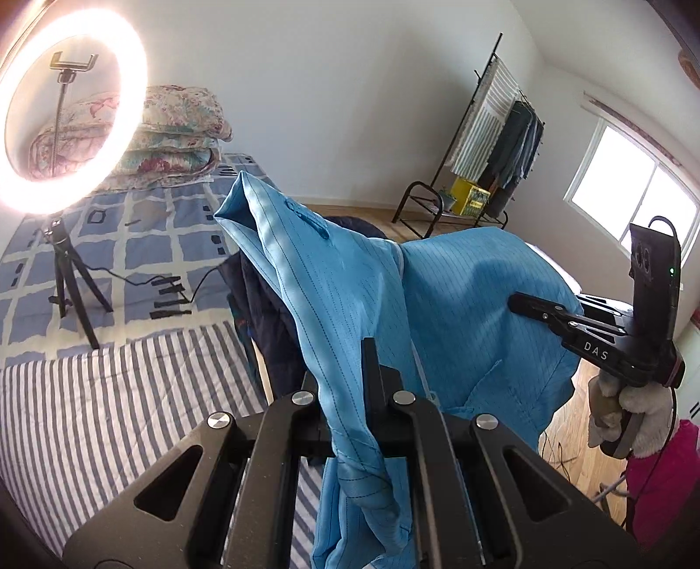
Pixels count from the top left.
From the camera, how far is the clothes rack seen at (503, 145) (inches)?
65.9 in.
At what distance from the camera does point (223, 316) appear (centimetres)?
43.1 cm.
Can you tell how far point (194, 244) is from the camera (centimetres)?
55.9 cm.
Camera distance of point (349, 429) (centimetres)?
6.9 cm.
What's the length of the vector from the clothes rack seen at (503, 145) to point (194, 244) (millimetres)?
2140 mm.
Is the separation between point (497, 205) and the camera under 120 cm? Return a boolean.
False
